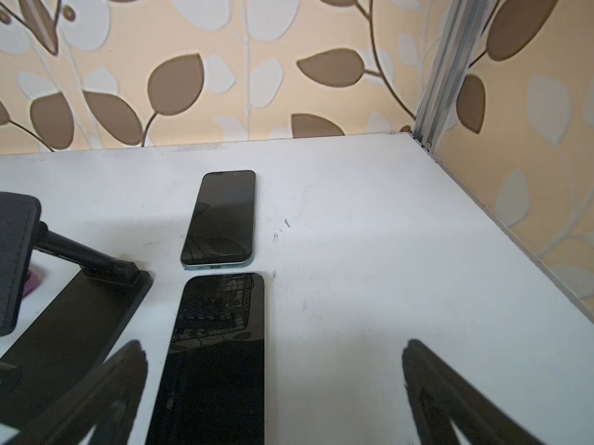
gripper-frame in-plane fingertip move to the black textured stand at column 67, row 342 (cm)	15.6 to the left; 8.7 down
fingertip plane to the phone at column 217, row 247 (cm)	15.8
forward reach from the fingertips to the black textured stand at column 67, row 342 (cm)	7.1
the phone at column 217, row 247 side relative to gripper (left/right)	left
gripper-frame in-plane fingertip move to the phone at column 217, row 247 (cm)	5.7 to the left; 6.5 down
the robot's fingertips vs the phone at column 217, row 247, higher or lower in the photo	lower
